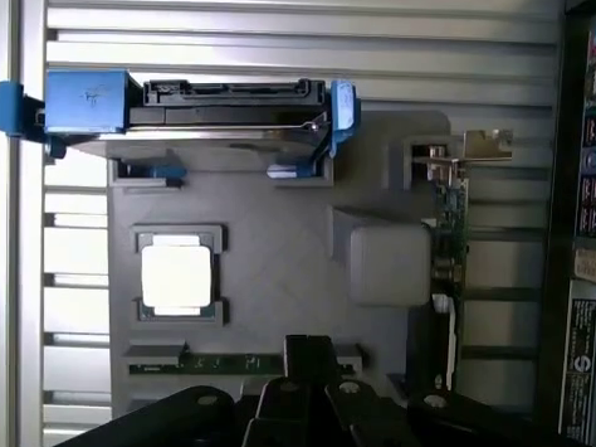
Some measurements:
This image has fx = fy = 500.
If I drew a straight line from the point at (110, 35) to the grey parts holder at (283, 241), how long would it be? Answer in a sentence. The distance from the point at (110, 35) to the grey parts holder at (283, 241) is 17.4 centimetres.
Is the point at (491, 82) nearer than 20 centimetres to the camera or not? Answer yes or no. No
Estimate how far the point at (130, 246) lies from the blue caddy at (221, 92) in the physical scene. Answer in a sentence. The direct distance between the blue caddy at (221, 92) and the point at (130, 246) works out to 17.1 centimetres.
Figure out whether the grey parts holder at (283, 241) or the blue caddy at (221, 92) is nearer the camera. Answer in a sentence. Weighing the blue caddy at (221, 92) against the grey parts holder at (283, 241) for camera distance, the nearer is the blue caddy.
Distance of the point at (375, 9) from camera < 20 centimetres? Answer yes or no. No
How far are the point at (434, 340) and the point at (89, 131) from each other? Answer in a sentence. The direct distance between the point at (434, 340) and the point at (89, 131) works out to 18.5 centimetres.
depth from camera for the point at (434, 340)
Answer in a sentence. The point at (434, 340) has a depth from the camera of 24.8 centimetres.
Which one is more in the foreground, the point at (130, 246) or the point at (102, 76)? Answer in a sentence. Of the point at (102, 76) and the point at (130, 246), the one nearer the lens is the point at (102, 76).
